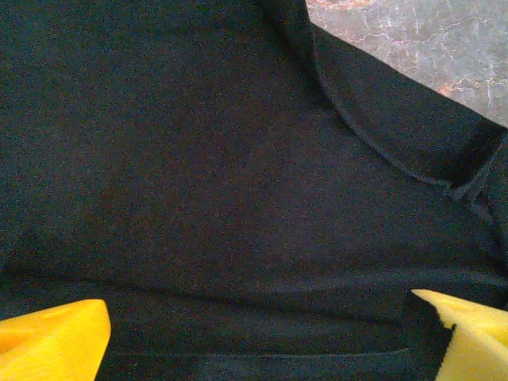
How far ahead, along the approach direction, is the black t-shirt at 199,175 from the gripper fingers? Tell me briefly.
The black t-shirt at 199,175: 12 centimeters.

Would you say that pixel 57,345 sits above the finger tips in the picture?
No.

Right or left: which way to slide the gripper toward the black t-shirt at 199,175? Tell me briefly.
Left, judging by the image.

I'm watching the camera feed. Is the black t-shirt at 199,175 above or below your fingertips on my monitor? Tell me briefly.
The black t-shirt at 199,175 appears above the fingertips in the image.

